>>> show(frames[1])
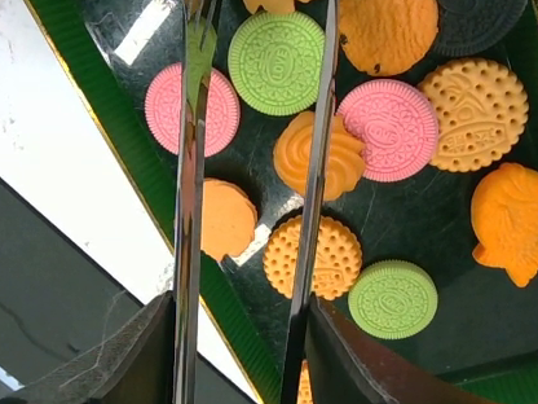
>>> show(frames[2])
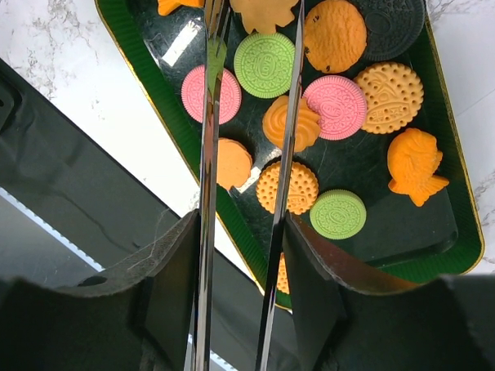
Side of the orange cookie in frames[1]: right.
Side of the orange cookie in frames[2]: right.
